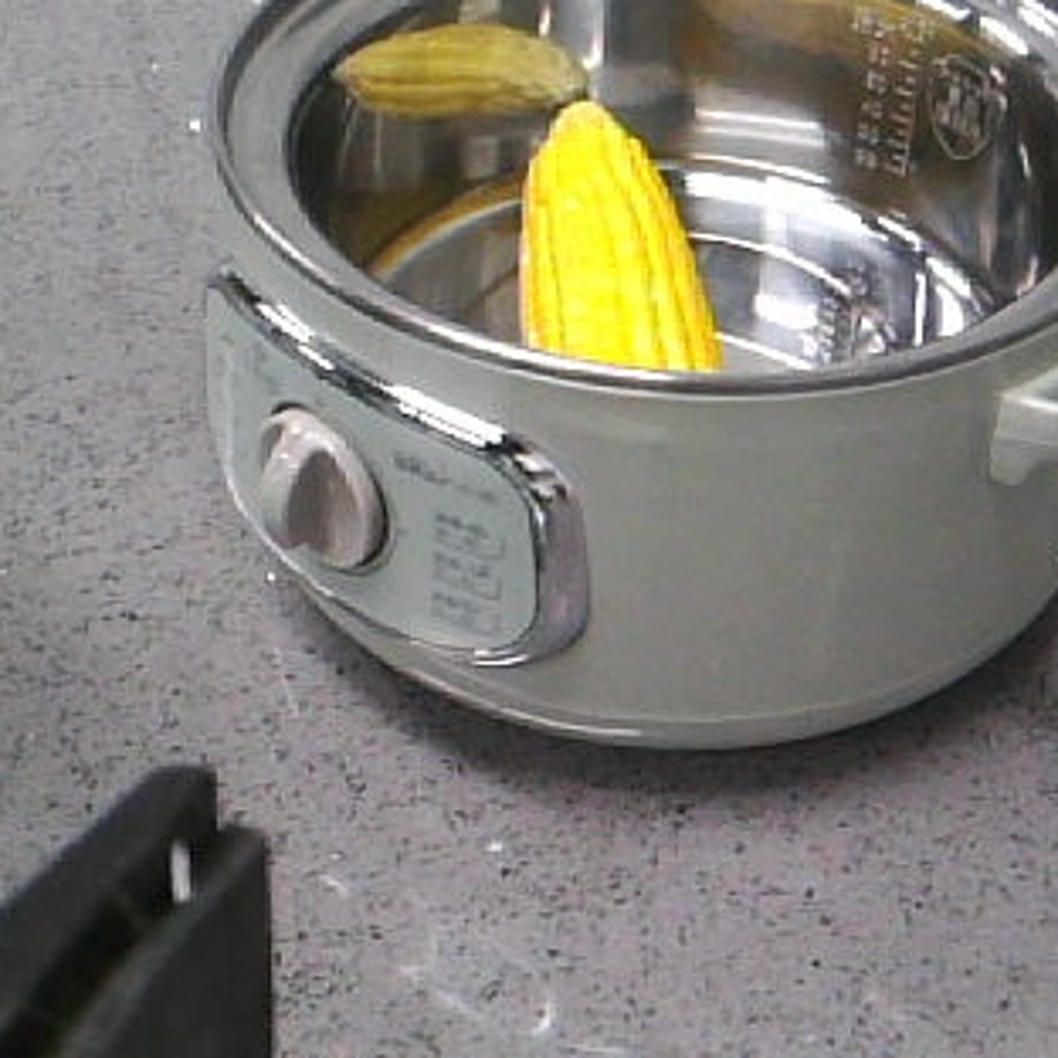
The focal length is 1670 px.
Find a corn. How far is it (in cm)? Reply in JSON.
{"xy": [615, 289], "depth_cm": 42.8}
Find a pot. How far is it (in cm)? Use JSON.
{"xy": [907, 150], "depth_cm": 50.0}
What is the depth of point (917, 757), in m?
0.436
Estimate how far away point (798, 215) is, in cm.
51.8
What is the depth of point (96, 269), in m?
0.584
